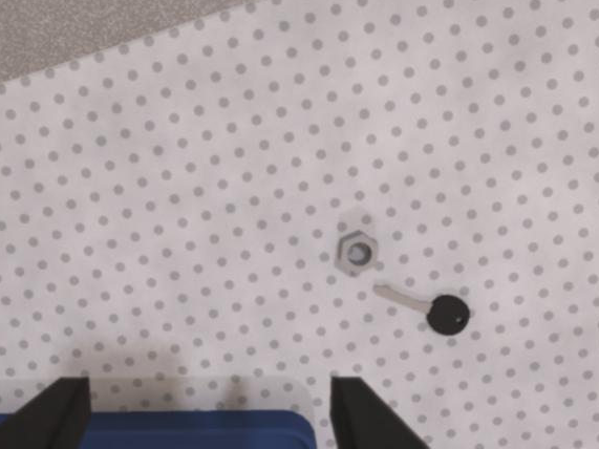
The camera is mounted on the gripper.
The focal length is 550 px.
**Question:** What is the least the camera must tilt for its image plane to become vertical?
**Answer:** 76°.

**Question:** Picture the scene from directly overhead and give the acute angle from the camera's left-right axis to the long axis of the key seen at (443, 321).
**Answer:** 32°.

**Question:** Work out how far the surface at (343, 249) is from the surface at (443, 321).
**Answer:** 72 mm.

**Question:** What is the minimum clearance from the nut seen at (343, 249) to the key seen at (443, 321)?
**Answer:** 13 mm.

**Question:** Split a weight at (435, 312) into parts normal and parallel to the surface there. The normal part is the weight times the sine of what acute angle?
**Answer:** 89°.

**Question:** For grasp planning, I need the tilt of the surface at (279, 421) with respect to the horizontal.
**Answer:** 90°.

